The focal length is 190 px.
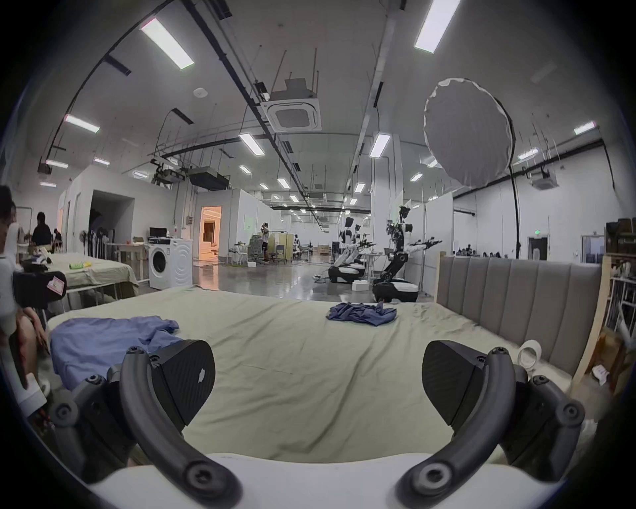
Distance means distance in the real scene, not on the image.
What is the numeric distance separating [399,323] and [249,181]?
906.7 centimetres

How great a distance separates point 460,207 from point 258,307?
11360 millimetres

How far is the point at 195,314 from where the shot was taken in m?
0.760

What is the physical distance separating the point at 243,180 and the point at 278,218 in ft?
8.420

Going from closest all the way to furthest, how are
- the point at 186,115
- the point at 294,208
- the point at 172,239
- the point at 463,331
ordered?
the point at 463,331
the point at 172,239
the point at 186,115
the point at 294,208

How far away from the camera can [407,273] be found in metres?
4.229

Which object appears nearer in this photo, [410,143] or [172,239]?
[172,239]

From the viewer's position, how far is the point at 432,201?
300.6cm

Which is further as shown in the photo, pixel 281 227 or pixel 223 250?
pixel 281 227

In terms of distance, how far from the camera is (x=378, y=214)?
634.6 centimetres

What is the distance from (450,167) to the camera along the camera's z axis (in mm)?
1198

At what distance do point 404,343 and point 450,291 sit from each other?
652 millimetres

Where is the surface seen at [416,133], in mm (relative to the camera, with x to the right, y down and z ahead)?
(3714, -4575, 5485)

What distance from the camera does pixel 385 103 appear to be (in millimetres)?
4323

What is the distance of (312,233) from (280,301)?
24.394 ft

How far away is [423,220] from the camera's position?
11.168 ft

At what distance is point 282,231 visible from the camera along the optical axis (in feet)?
27.113

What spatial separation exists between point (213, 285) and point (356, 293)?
2802 mm

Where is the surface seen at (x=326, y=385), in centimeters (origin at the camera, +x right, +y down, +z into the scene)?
(2.2, 33.4, 40.8)

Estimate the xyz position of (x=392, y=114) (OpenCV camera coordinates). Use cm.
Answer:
(245.5, -462.3, 479.0)

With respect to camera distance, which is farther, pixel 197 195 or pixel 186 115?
pixel 197 195

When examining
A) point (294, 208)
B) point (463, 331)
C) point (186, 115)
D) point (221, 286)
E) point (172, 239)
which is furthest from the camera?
point (294, 208)

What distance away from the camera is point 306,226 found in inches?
336.33
